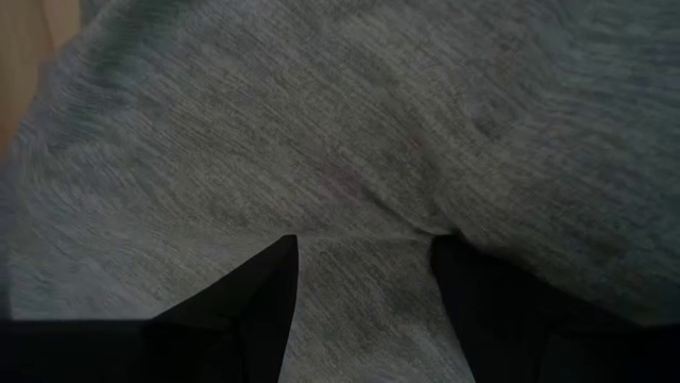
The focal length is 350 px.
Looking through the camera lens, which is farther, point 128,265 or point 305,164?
point 128,265

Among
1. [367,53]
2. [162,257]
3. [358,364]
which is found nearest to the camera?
[367,53]

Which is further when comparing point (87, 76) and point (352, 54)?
point (87, 76)

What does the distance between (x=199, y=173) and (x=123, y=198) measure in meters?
0.040

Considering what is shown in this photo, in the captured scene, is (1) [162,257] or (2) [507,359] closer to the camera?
(2) [507,359]

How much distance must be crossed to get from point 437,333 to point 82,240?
0.501 feet

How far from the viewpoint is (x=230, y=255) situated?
0.417ft

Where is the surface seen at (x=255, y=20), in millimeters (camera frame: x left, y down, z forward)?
(26, -52, 102)

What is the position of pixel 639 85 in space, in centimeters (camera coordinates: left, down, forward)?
(-6.2, -2.3, 7.1)

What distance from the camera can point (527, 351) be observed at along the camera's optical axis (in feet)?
0.213

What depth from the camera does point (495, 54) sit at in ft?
0.268

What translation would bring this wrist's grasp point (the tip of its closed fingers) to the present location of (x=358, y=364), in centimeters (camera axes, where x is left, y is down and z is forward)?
(0.5, 3.7, 0.4)

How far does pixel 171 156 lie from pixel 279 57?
0.184ft

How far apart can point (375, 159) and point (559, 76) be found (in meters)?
0.049

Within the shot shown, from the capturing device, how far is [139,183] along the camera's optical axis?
5.20 inches

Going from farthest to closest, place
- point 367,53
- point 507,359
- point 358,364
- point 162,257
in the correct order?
point 162,257, point 358,364, point 367,53, point 507,359

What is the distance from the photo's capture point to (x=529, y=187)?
8.0 centimetres

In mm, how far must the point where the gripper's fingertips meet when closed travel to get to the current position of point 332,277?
16

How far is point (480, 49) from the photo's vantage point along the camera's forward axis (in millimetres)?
83

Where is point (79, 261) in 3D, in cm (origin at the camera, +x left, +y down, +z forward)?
(11.9, 3.0, 15.4)

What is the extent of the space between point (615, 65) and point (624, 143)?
0.017 m

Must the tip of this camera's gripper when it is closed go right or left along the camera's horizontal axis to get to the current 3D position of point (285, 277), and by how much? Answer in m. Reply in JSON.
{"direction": "left", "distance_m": 0.024}

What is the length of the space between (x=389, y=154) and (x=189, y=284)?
9.5 centimetres

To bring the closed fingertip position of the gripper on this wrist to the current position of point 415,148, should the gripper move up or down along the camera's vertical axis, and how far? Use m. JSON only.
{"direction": "up", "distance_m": 0.032}

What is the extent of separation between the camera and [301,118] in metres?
0.105

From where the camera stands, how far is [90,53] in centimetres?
12.2

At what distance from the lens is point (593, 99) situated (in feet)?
0.243
